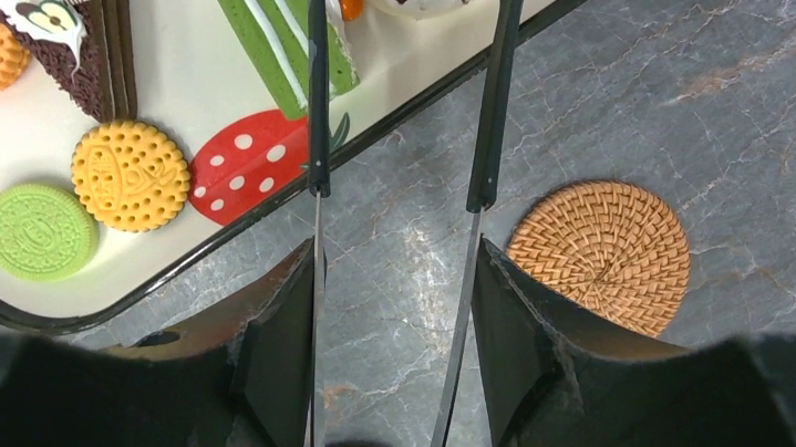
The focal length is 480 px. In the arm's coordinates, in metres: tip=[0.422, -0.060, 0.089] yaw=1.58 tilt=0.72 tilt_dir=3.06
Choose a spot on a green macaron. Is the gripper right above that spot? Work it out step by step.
Green macaron: pixel (38, 225)
Going straight down, the gripper lands at: (385, 201)
Offset right in the picture ≈ -0.150 m
Offset up in the picture ≈ -0.008 m
Picture right, in the arm's axes = (cos(yaw), sin(yaw)) = (cos(1.58), sin(1.58)) = (-0.009, 1.000)
Picture up, in the arm's axes = (-sin(yaw), cos(yaw)) = (-1.000, -0.009)
Move = offset right * picture right + offset up * picture up = -0.150 * (-0.009, 1.000) + (-0.008) * (-1.000, -0.009) = (0.009, -0.150) m
New position = tip + move = (0.422, -0.060) + (0.009, -0.150) = (0.431, -0.210) m
Length of the move = sqrt(0.009^2 + (-0.150)^2) = 0.150 m
Lined up (within 0.02 m)? 0.150 >= 0.02, so no
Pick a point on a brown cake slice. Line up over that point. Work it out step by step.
Brown cake slice: pixel (100, 84)
Going straight down, the gripper lands at: (385, 201)
Offset right in the picture ≈ -0.107 m
Offset up in the picture ≈ 0.051 m
Picture right, in the arm's axes = (cos(yaw), sin(yaw)) = (cos(1.58), sin(1.58)) = (-0.009, 1.000)
Picture up, in the arm's axes = (-sin(yaw), cos(yaw)) = (-1.000, -0.009)
Move = offset right * picture right + offset up * picture up = -0.107 * (-0.009, 1.000) + 0.051 * (-1.000, -0.009) = (-0.050, -0.107) m
New position = tip + move = (0.422, -0.060) + (-0.050, -0.107) = (0.372, -0.167) m
Length of the move = sqrt((-0.050)^2 + (-0.107)^2) = 0.118 m
Already lined up (within 0.02 m)? 0.118 >= 0.02, so no
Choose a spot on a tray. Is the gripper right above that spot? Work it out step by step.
Tray: pixel (200, 90)
Going straight down, the gripper lands at: (385, 201)
Offset right in the picture ≈ -0.080 m
Offset up in the picture ≈ 0.051 m
Picture right, in the arm's axes = (cos(yaw), sin(yaw)) = (cos(1.58), sin(1.58)) = (-0.009, 1.000)
Picture up, in the arm's axes = (-sin(yaw), cos(yaw)) = (-1.000, -0.009)
Move = offset right * picture right + offset up * picture up = -0.080 * (-0.009, 1.000) + 0.051 * (-1.000, -0.009) = (-0.050, -0.080) m
New position = tip + move = (0.422, -0.060) + (-0.050, -0.080) = (0.372, -0.140) m
Length of the move = sqrt((-0.050)^2 + (-0.080)^2) = 0.094 m
Lined up (within 0.02 m)? 0.094 >= 0.02, so no
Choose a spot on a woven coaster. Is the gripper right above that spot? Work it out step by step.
Woven coaster: pixel (599, 245)
Going straight down, the gripper lands at: (385, 201)
Offset right in the picture ≈ 0.105 m
Offset up in the picture ≈ -0.022 m
Picture right, in the arm's axes = (cos(yaw), sin(yaw)) = (cos(1.58), sin(1.58)) = (-0.009, 1.000)
Picture up, in the arm's axes = (-sin(yaw), cos(yaw)) = (-1.000, -0.009)
Move = offset right * picture right + offset up * picture up = 0.105 * (-0.009, 1.000) + (-0.022) * (-1.000, -0.009) = (0.021, 0.105) m
New position = tip + move = (0.422, -0.060) + (0.021, 0.105) = (0.443, 0.045) m
Length of the move = sqrt(0.021^2 + 0.105^2) = 0.107 m
Lined up (within 0.02 m)? 0.107 >= 0.02, so no
